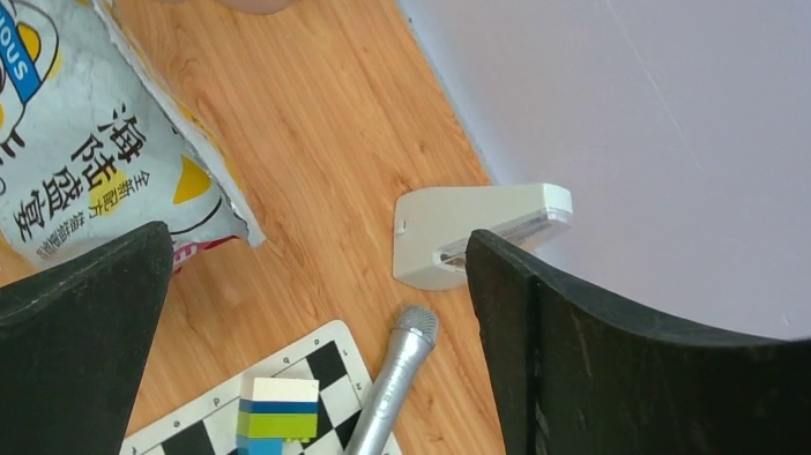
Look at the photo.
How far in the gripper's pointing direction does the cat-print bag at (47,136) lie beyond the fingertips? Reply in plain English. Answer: 9.1 centimeters ahead.
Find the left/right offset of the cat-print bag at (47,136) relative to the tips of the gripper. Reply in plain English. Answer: My estimate is 14.0 centimeters to the left.
